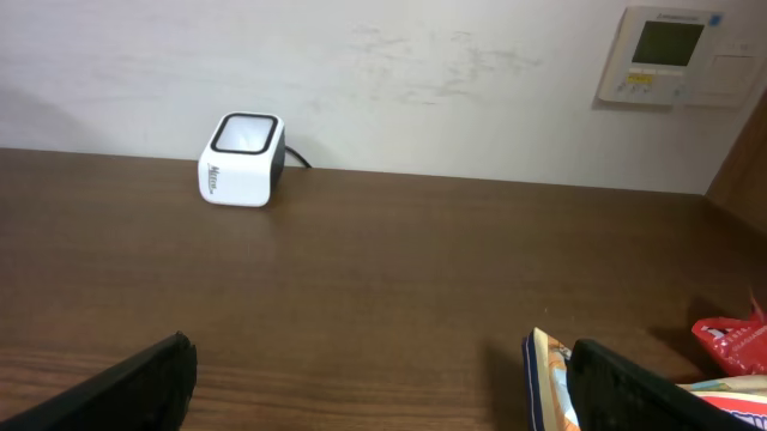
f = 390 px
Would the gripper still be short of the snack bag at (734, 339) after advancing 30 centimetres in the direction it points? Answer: nope
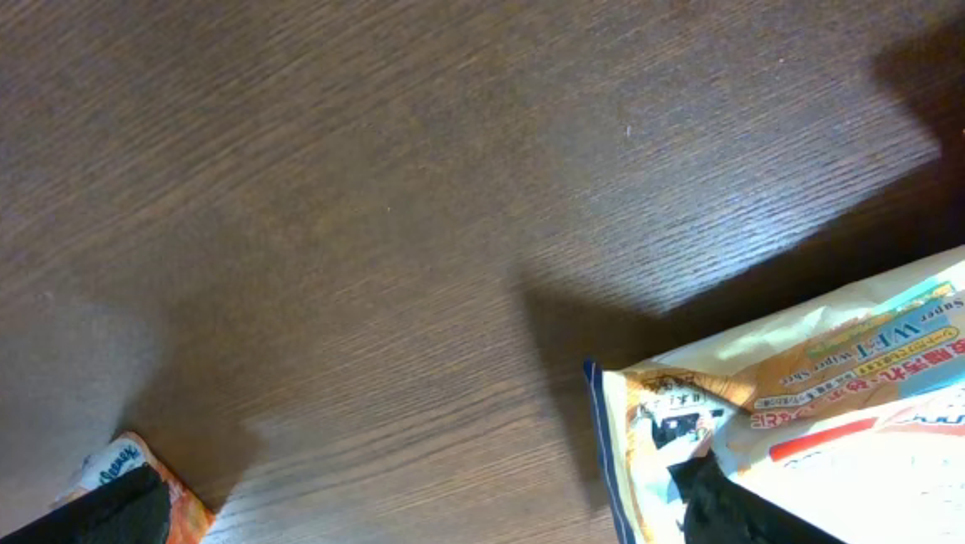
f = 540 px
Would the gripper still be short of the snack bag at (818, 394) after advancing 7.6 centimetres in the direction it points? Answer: yep
